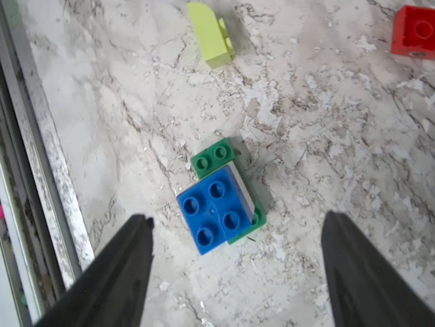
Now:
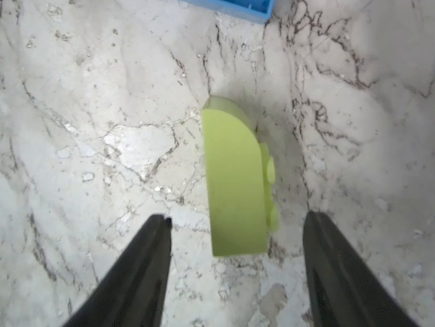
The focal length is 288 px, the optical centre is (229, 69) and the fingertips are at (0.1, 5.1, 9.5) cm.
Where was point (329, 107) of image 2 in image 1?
[253, 4]
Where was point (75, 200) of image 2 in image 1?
[143, 88]
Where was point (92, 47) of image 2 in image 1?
[137, 15]
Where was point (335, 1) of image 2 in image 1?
out of view
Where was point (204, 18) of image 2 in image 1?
out of view
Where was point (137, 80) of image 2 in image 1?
[161, 22]
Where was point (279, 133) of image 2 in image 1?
[231, 21]
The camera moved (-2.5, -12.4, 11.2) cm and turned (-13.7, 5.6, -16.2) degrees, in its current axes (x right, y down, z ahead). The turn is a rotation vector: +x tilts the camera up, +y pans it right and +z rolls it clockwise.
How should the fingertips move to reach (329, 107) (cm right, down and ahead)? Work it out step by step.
Same point in image 1: (253, 4)
Lens distortion: small
Corrected for the turn = (253, 4) rotated by (13.7, -5.6, 16.2) degrees = (255, -66)
Shift in y = -66 - 107 = -173 px
Pixels from centre = -66 - 69 = -135 px
Depth = (focal length * move down - pixels from centre * move ahead) / shift = (288 * (-12.4) - (-135) * 11.2) / (-173) = (-3571.2 - (-1512)) / (-173) = -2059.2 / (-173) = 11.9 cm
Right of the camera = (x - centre x) * depth / focal length = (329 - 229) * 11.9 / 288 = 4.1 cm
Down from the camera = (y - centre y) * depth / focal length = (107 - 69) * 11.9 / 288 = 1.6 cm
From the fingertips = (right, down, depth) - fingertips = (4.1, 1.6, 11.9) - (0.1, 5.1, 9.5) = (4.0, -3.5, 2.4) cm
Between the fingers? no
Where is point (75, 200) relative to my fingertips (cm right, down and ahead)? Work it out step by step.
Same point in image 1: (143, 88)
Lens distortion: small
Corrected for the turn = (143, 88) rotated by (13.7, -5.6, 16.2) degrees = (117, -12)
Shift in y = -12 - 200 = -212 px
Pixels from centre = -12 - 69 = -81 px
Depth = (focal length * move down - pixels from centre * move ahead) / shift = (288 * (-12.4) - (-81) * 11.2) / (-212) = (-3571.2 - (-907.2)) / (-212) = -2664 / (-212) = 12.6 cm
Right of the camera: about -6.8 cm
Down from the camera: about 5.3 cm
From the fingertips = (right, down, depth) - fingertips = (-6.8, 5.3, 12.6) - (0.1, 5.1, 9.5) = (-6.9, 0.2, 3.1) cm
Between the fingers? no
